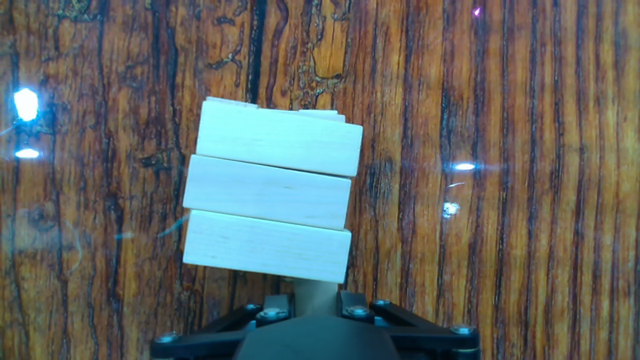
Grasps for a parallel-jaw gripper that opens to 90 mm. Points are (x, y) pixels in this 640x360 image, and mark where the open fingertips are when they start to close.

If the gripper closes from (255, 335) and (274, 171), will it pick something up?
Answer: No

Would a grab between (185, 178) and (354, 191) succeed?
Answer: Yes

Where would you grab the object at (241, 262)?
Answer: [[184, 173], [353, 198]]

